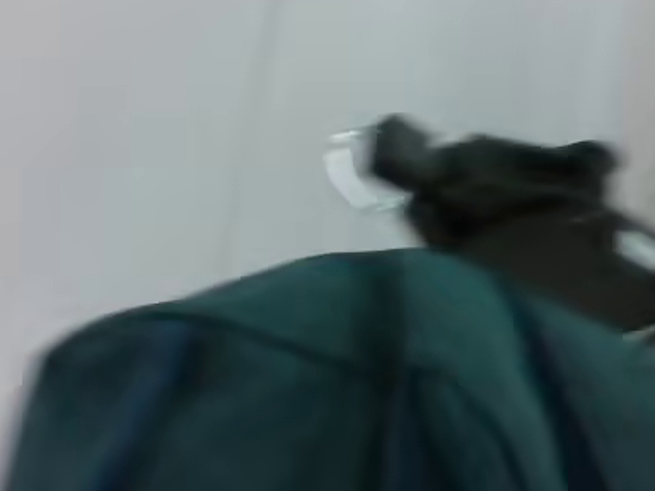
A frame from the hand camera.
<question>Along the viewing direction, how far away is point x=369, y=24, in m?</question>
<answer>0.769 metres</answer>
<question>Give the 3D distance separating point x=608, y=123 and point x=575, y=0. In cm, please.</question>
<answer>26.3 centimetres</answer>
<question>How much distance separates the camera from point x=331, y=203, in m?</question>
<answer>0.790 metres</answer>
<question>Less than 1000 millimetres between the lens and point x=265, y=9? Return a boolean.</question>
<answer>true</answer>
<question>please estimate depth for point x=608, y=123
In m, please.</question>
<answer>1.312 metres</answer>
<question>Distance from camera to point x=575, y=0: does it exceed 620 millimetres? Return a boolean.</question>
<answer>true</answer>
